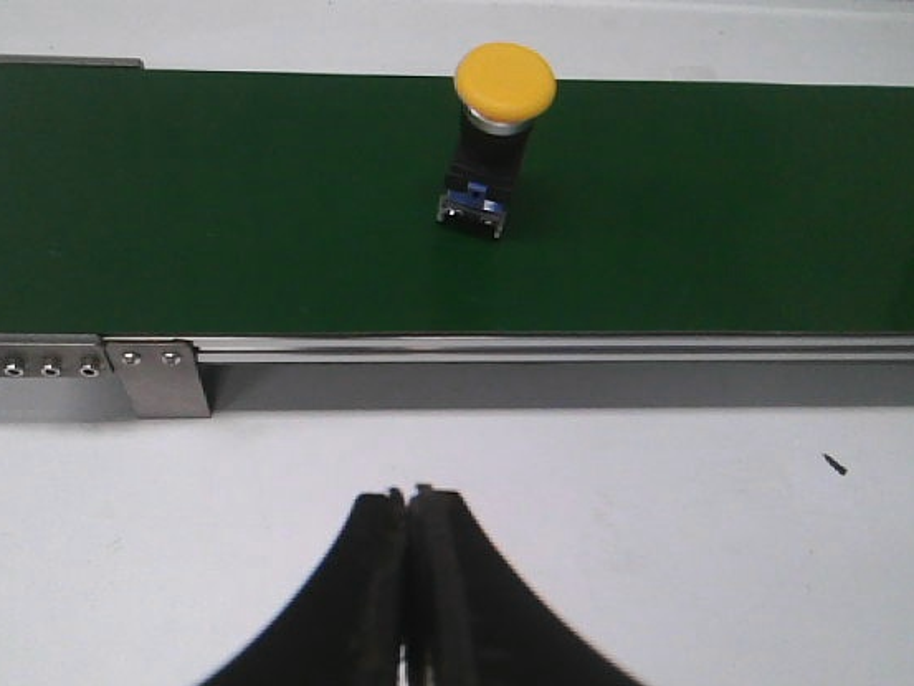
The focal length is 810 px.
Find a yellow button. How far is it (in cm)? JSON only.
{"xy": [506, 81], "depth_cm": 30.5}
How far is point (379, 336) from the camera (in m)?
0.332
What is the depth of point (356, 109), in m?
0.392
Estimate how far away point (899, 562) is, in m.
0.370
